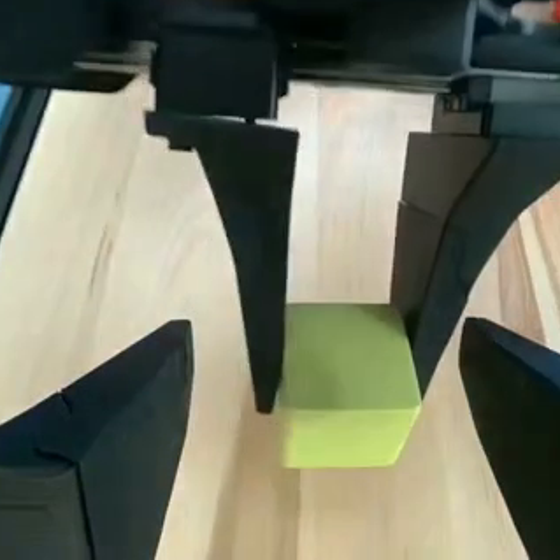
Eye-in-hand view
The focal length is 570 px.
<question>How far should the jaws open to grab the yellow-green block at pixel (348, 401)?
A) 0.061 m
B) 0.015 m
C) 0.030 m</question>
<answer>C)</answer>
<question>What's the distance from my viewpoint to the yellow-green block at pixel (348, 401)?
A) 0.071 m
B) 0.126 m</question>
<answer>B)</answer>
